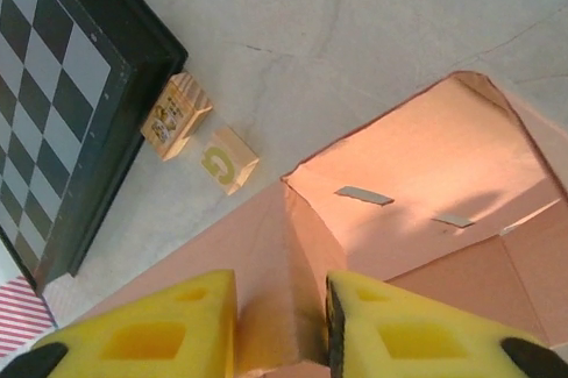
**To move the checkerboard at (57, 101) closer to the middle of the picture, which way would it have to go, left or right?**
right

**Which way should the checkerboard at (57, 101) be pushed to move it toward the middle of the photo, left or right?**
right

